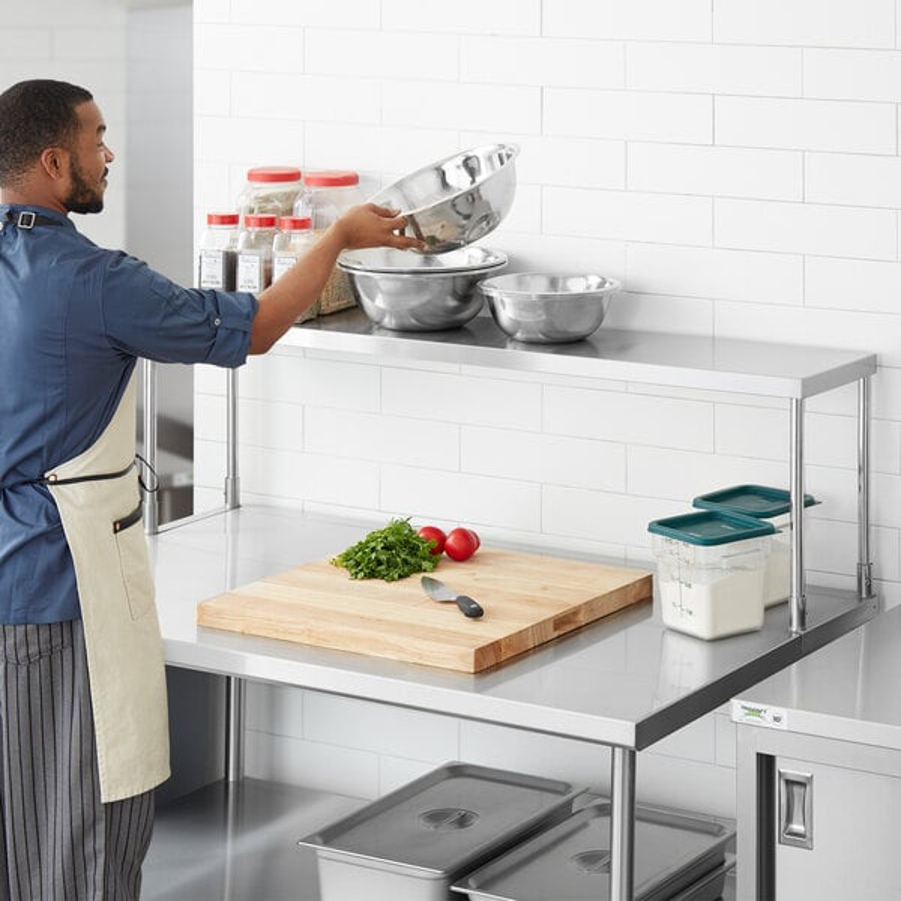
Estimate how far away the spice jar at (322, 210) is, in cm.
558.7
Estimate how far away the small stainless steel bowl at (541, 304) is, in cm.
509.5
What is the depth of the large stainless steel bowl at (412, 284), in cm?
526.6
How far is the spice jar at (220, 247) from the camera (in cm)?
549.0
